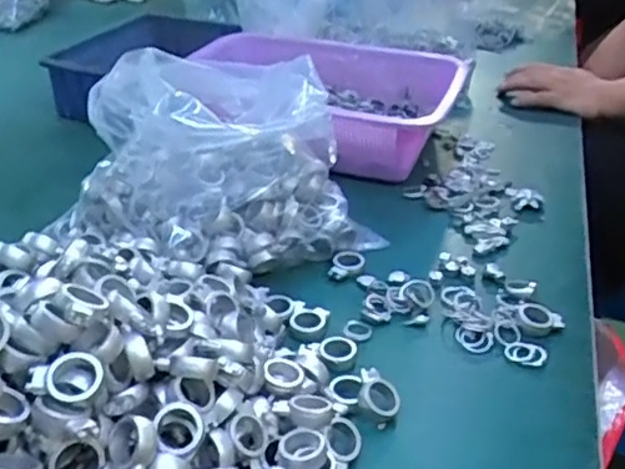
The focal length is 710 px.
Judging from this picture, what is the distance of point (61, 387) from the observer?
34.2 cm

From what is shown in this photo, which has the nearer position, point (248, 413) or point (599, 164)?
point (248, 413)

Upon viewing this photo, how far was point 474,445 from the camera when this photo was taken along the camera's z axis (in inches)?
16.90

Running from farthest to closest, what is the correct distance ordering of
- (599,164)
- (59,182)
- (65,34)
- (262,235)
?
1. (65,34)
2. (599,164)
3. (59,182)
4. (262,235)

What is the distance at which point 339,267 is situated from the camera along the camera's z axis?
576mm

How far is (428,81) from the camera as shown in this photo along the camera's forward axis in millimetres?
774

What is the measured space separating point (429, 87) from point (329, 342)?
384mm

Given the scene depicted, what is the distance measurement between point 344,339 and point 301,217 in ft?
0.396

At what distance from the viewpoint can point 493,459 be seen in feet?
1.379

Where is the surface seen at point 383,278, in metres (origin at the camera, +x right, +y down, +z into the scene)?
(0.056, 0.035, 0.565)

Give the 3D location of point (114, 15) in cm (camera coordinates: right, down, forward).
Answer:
(-33.4, -36.9, 121.3)

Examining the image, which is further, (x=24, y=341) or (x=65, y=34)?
(x=65, y=34)

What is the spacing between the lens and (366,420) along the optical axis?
442mm

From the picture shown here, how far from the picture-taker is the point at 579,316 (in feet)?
1.722

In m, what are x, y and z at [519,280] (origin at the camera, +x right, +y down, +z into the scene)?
(0.162, 0.036, 0.554)

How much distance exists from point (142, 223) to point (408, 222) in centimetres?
23.3

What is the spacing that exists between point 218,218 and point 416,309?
0.551 feet

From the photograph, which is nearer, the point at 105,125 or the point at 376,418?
the point at 376,418

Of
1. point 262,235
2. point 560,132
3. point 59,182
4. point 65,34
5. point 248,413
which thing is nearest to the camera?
point 248,413

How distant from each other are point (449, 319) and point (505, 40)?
22.57 inches

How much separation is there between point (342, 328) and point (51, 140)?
45.1 cm

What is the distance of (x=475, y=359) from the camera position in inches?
19.44

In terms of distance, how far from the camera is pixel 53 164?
28.94 inches
